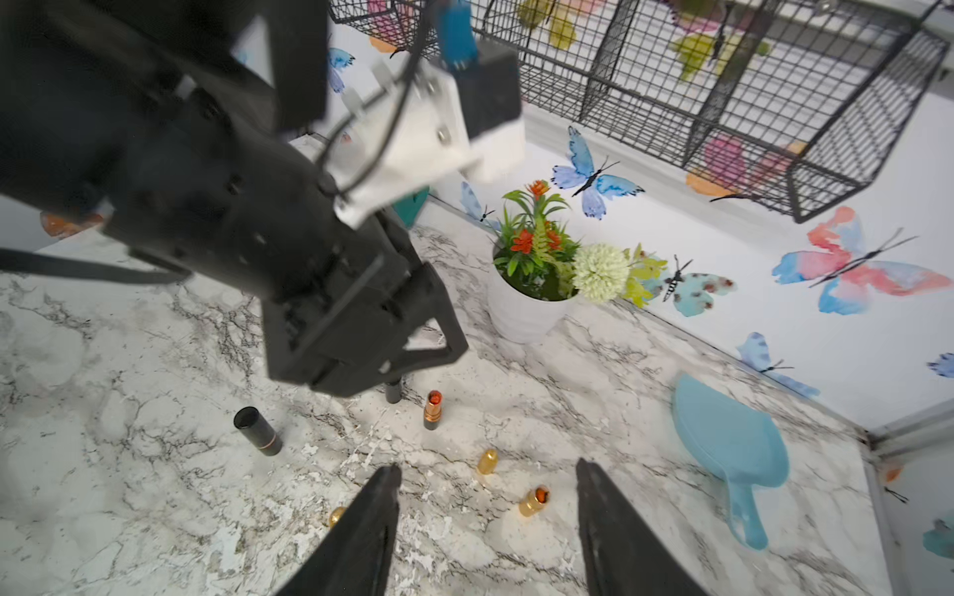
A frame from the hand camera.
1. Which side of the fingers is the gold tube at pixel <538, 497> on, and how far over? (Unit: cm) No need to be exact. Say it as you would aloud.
Right: six centimetres.
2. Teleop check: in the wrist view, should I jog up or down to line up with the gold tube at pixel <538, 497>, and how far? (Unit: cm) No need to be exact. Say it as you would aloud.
Down: twenty-two centimetres.
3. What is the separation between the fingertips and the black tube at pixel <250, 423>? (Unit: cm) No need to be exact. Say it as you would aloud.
Twenty-nine centimetres.
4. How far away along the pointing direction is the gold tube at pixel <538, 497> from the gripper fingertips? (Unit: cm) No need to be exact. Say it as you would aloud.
Fifteen centimetres.
